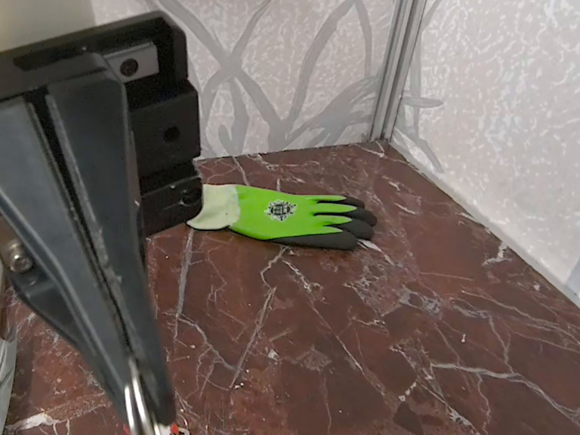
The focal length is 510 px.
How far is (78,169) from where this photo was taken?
11.6cm

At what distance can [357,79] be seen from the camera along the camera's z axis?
2.994ft

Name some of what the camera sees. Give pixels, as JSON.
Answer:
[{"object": "keyring", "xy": [138, 409]}]

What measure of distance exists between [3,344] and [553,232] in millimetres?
656

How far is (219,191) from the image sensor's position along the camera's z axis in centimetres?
70.2

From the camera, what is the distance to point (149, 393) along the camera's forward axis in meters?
0.102

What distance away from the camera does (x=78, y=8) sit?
0.475 ft

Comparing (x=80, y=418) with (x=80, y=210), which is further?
(x=80, y=418)

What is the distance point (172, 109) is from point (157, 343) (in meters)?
0.087

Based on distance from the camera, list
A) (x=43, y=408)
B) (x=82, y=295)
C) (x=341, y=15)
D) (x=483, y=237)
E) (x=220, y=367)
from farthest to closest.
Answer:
1. (x=341, y=15)
2. (x=483, y=237)
3. (x=220, y=367)
4. (x=43, y=408)
5. (x=82, y=295)

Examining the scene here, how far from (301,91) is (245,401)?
1.788 feet

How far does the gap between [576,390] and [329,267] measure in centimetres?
25.1

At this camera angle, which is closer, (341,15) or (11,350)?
(11,350)

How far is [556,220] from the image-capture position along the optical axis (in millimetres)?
715

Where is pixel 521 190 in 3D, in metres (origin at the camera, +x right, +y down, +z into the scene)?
(0.295, -0.037, 0.755)

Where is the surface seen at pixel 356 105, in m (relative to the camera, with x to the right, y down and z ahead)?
(0.109, -0.189, 0.941)

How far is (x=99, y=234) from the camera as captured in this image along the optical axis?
0.365 ft

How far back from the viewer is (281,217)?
2.239ft
